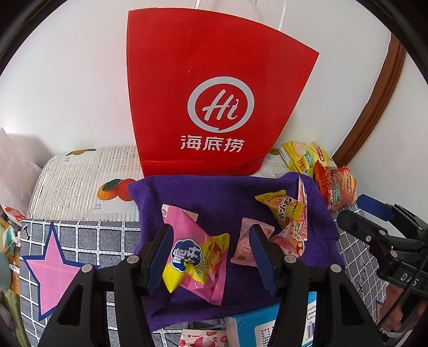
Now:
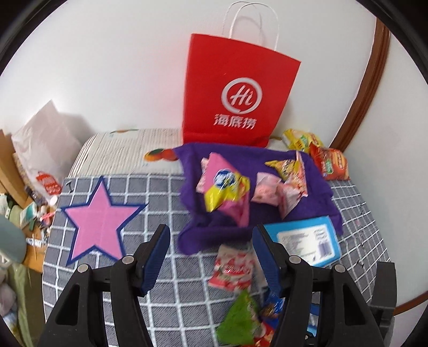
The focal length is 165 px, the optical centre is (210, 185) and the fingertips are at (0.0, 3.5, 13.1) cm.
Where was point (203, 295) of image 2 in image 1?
out of view
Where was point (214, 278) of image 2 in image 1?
out of view
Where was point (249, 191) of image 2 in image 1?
[227, 251]
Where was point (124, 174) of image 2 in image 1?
[73, 222]
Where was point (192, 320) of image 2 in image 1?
out of view
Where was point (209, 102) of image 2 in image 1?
[169, 119]
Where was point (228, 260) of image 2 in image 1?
[194, 340]
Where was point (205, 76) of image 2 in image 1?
[157, 78]
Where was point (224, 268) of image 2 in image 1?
out of view
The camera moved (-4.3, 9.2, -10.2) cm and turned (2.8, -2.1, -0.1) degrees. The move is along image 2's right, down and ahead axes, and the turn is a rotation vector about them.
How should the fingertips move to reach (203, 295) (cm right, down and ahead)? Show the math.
Same point in image 1: out of view, so can't triangulate
Depth ≈ 19.9 cm
Right of the camera ≈ -1.0 cm
Down from the camera ≈ 15.9 cm
From the fingertips = (right, down, depth) − fingertips = (-1.0, 15.9, 19.9) − (0.0, 3.5, 13.1) = (-1.0, 12.4, 6.8) cm
Between the fingers? no
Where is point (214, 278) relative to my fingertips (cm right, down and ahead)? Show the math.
Same point in image 1: out of view, so can't triangulate
Depth ≈ 20.2 cm
Right of the camera ≈ 0.5 cm
Down from the camera ≈ 12.9 cm
From the fingertips = (right, down, depth) − fingertips = (0.5, 12.9, 20.2) − (0.0, 3.5, 13.1) = (0.5, 9.4, 7.1) cm
Between the fingers? no
